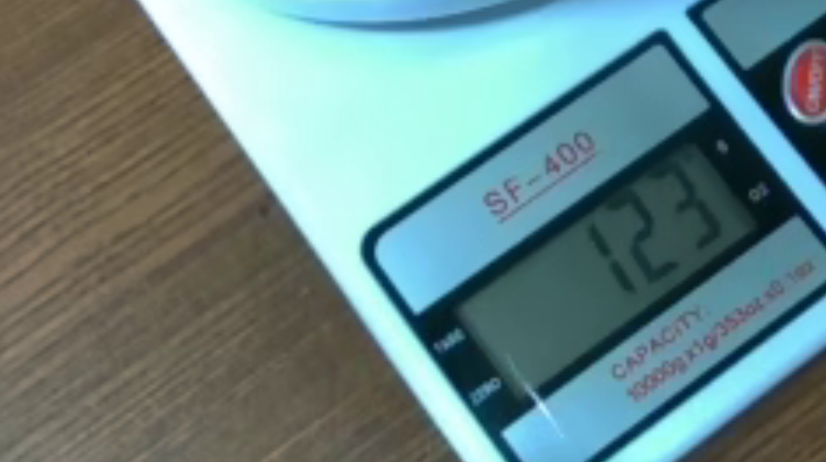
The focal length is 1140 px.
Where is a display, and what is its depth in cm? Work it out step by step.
Position in the image: (666, 222)
Endpoints: (487, 351), (723, 182)
Size in pixels = √((723 − 487)² + (351 − 182)²) = 290 px
Actual size ≈ 5.1 cm
Distance from the camera = focal length × actual size / size in pixels = 1140 × 5.1 / 290 = 20.0 cm
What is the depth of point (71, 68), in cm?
23.9
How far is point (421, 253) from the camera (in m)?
0.20
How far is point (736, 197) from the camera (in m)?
0.20
